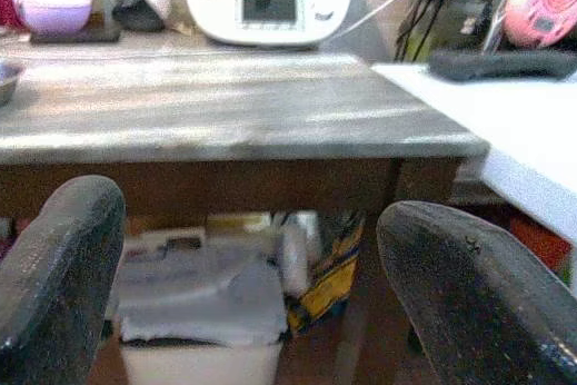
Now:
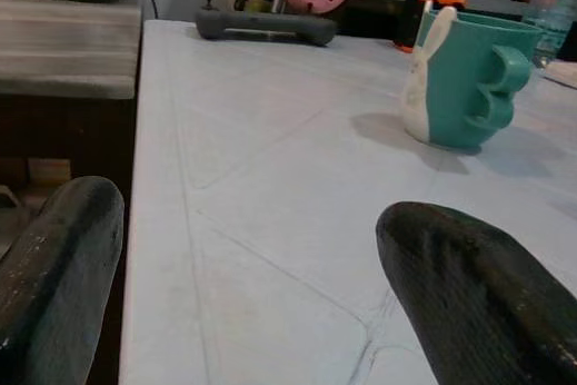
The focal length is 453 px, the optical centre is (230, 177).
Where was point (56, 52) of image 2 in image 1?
[374, 112]
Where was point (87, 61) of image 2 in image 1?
[414, 119]
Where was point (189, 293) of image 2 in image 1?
out of view
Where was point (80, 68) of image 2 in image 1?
[421, 127]
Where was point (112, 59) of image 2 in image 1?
[428, 114]
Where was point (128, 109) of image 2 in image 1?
[475, 164]
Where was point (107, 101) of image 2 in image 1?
[459, 158]
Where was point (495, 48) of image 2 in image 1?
out of view
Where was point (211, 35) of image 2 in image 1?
[460, 77]
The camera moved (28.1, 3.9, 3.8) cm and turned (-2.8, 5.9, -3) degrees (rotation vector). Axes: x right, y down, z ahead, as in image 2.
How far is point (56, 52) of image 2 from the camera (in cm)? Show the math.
In image 1: (374, 112)
Lens distortion: small
Corrected for the turn = (374, 112) rotated by (2.8, -5.9, 3) degrees = (329, 98)
Disparity in x = 329 - 56 = 273 px
Pixels from centre = 329 - 230 = 99 px
Depth = (focal length × move right - pixels from centre × move ahead) / disparity = (453 × 28.1 - 99 × 3.8) / 273 = (12729.3 - 376.2) / 273 = 12353.1 / 273 = 45.2 cm
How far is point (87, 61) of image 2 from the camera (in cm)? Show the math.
In image 1: (414, 119)
Lens distortion: small
Corrected for the turn = (414, 119) rotated by (2.8, -5.9, 3) degrees = (366, 107)
Disparity in x = 366 - 87 = 279 px
Pixels from centre = 366 - 230 = 136 px
Depth = (focal length × move right - pixels from centre × move ahead) / disparity = (453 × 28.1 - 136 × 3.8) / 279 = (12729.3 - 516.8) / 279 = 12212.5 / 279 = 43.8 cm
